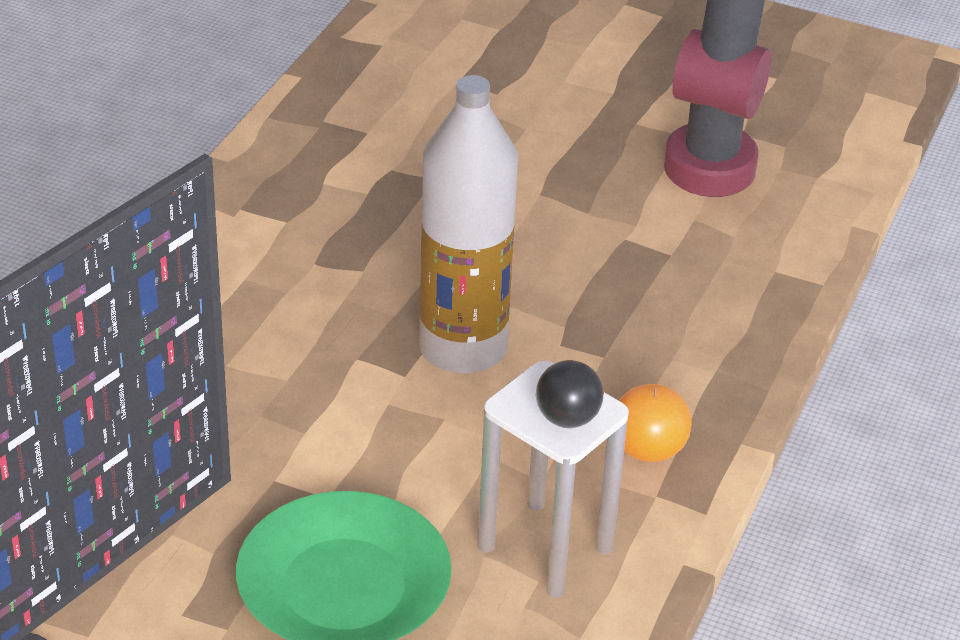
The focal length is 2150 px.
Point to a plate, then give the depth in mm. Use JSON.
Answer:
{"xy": [343, 568], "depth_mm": 1897}

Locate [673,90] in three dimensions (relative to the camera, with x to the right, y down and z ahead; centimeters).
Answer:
(20.5, -24.3, 227.8)

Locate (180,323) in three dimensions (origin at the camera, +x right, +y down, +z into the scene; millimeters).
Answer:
(-231, 3, 1660)

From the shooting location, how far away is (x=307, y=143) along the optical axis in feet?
7.809

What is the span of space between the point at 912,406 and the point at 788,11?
2.224 feet

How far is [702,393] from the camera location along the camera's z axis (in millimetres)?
2092

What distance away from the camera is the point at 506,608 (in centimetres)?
187.4

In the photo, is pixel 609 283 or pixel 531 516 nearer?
pixel 531 516

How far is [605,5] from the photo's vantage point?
2615 mm

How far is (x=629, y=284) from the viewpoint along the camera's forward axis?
7.265ft

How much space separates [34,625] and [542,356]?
2.084ft

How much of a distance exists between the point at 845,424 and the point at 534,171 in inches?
32.73

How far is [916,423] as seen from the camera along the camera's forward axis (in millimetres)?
2991

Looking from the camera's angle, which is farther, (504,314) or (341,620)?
(504,314)

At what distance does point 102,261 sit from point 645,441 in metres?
0.622

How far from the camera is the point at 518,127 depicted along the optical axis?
95.15 inches

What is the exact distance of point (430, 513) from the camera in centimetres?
195.7
